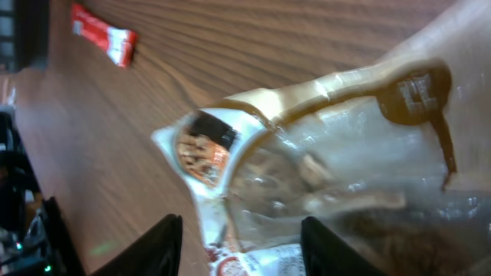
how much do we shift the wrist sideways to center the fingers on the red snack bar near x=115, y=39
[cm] 12.4 centimeters to the left
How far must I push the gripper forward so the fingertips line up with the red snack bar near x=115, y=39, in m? approx. 0.182 meters
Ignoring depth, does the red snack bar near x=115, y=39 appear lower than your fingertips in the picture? no
